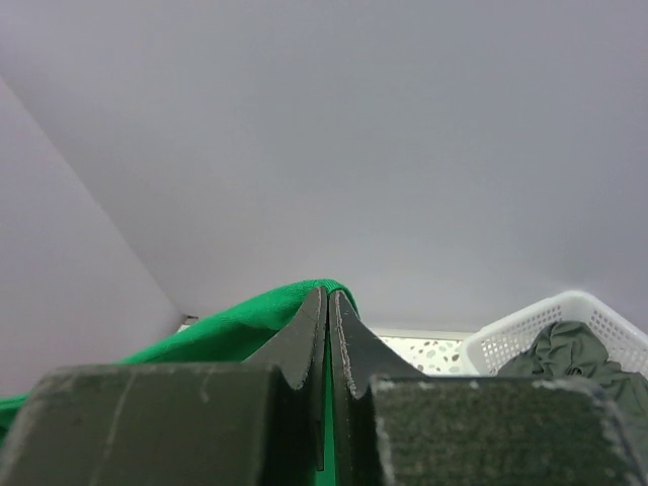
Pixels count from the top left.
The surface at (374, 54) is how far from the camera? 55.1 cm.
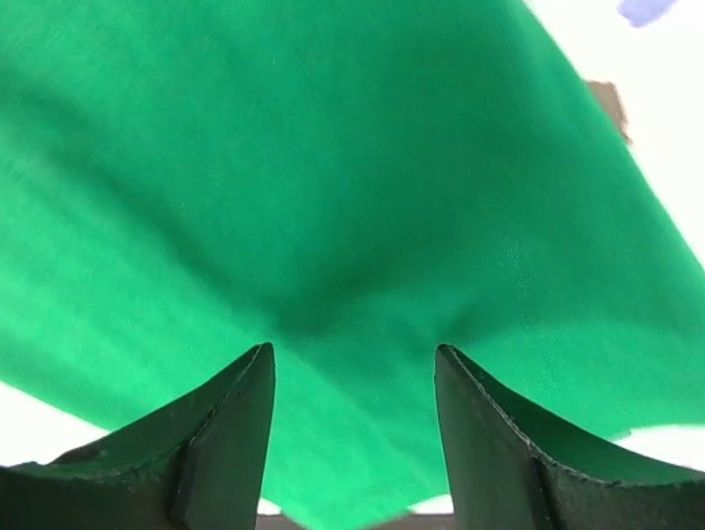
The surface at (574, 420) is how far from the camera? 17.7 cm.
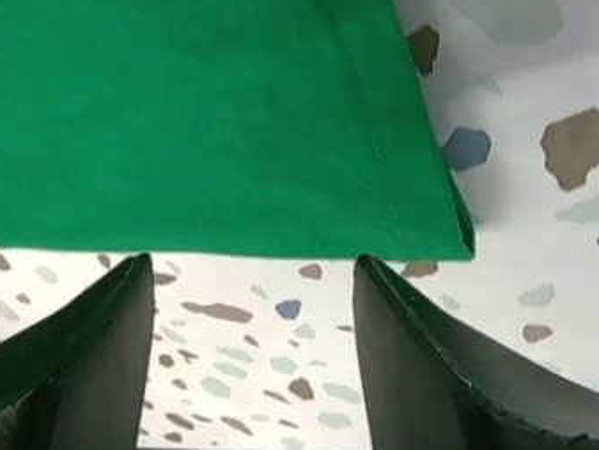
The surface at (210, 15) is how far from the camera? 16.3 cm.
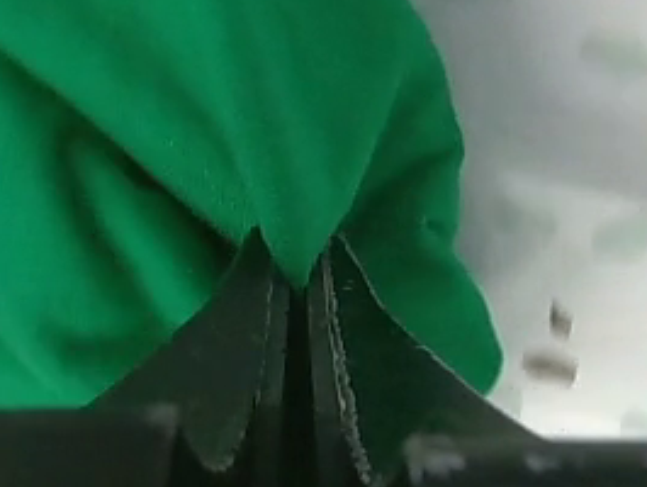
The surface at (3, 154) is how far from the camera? 17.4 cm.
